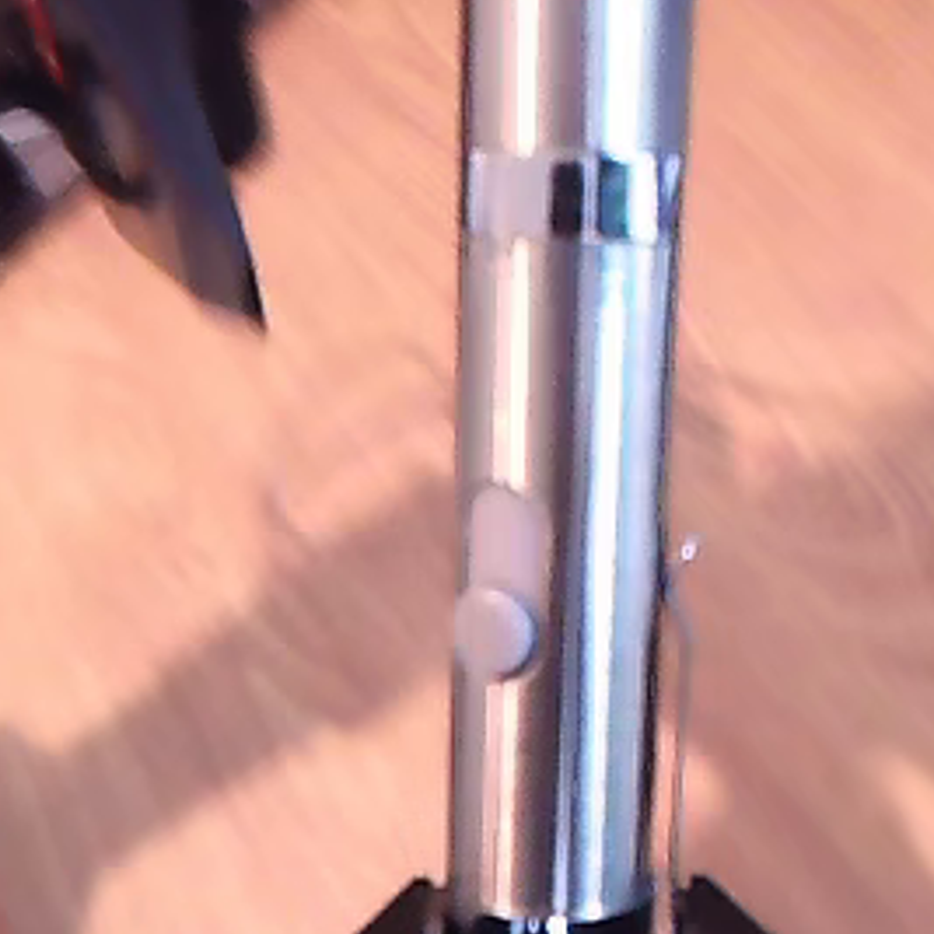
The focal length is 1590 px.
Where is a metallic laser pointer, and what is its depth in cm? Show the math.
Position in the image: (575, 19)
Edges: (454, 647), (654, 651)
Span in the image = sqrt((654 - 454)^2 + (651 - 647)^2) = 200 px
Actual span ≈ 1.4 cm
Depth = focal length * actual span / span in the image = 1590 * 1.4 / 200 = 11.1 cm
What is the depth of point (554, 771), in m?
0.111
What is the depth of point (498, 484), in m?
0.108
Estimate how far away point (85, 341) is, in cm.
61.7
